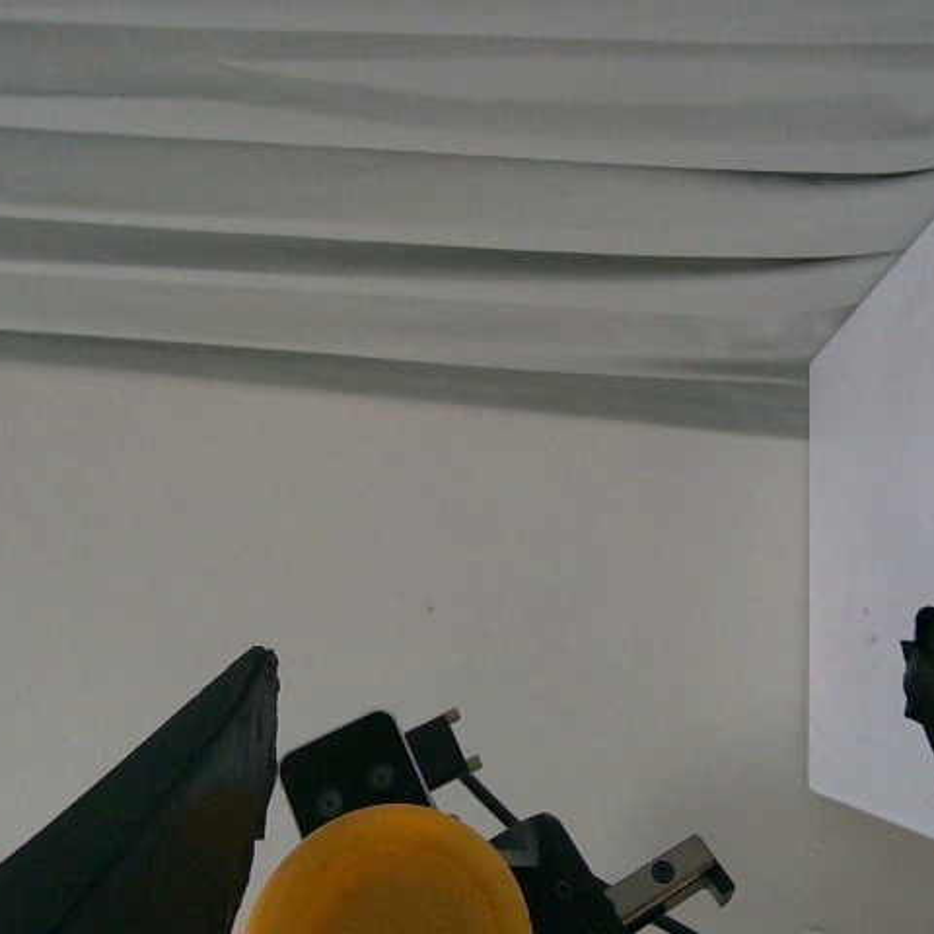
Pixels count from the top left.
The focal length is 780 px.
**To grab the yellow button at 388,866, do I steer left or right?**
Easy: left.

